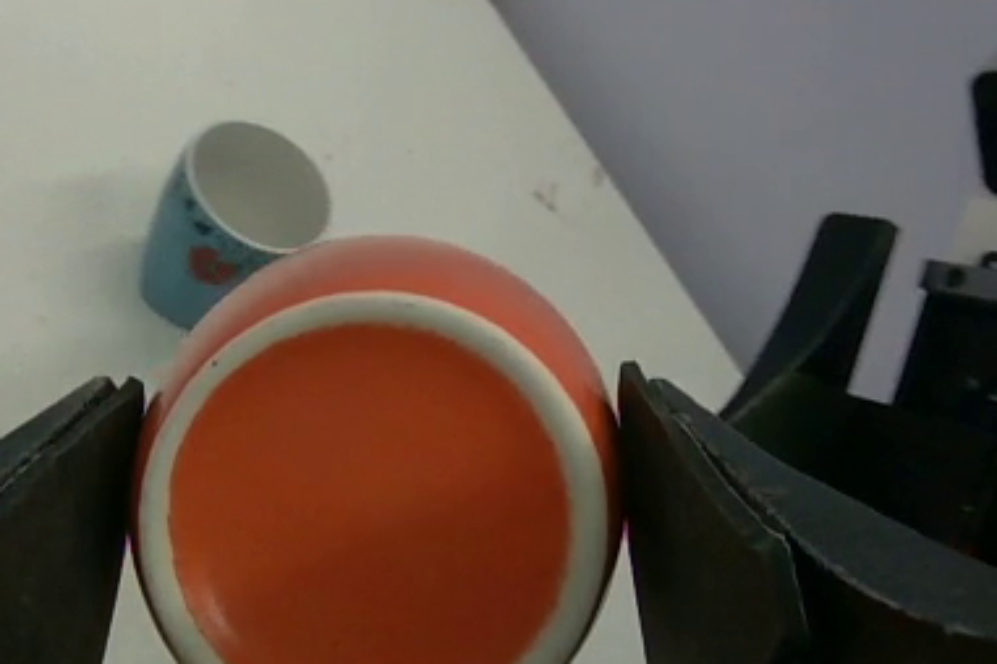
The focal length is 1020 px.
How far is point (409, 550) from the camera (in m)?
0.120
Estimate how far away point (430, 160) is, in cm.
76.7
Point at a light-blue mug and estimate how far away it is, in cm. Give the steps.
Position in the image: (247, 197)
Opposite edges: (141, 267), (305, 154)
Size in the image = √((305 − 141)² + (267 − 154)²) = 199 px
Physical size ≈ 10.4 cm
Distance = focal length × physical size ÷ size in the image = 1020 × 10.4 ÷ 199 = 53.3 cm
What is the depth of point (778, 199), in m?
0.846
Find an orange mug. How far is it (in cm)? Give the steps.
Position in the image: (375, 477)
Opposite edges: (156, 616), (613, 448)
Size in the image = √((613 − 156)² + (616 − 448)²) = 487 px
Physical size ≈ 5.8 cm
Distance = focal length × physical size ÷ size in the image = 1020 × 5.8 ÷ 487 = 12.1 cm
